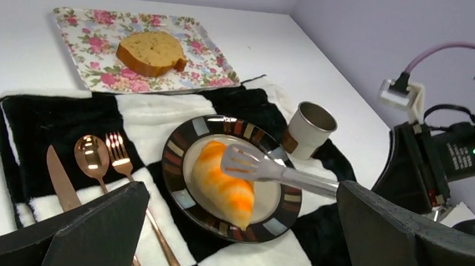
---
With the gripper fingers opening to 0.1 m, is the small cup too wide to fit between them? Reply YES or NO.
NO
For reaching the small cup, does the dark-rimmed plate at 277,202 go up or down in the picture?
up
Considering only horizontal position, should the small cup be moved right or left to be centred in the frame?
left
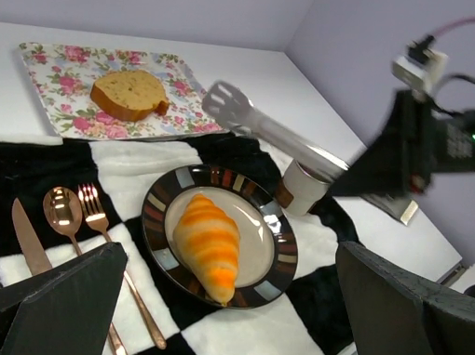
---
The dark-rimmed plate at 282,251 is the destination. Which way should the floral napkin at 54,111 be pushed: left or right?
right
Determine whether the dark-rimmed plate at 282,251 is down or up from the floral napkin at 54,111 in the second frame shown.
down
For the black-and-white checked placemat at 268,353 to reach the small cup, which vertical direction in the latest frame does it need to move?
up
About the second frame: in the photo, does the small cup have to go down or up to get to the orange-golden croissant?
down
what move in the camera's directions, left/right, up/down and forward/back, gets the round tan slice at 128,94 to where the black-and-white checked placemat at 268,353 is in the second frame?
right by 0.207 m, down by 0.345 m and back by 0.143 m
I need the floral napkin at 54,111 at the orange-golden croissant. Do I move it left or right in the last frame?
right
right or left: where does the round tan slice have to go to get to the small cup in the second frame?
right
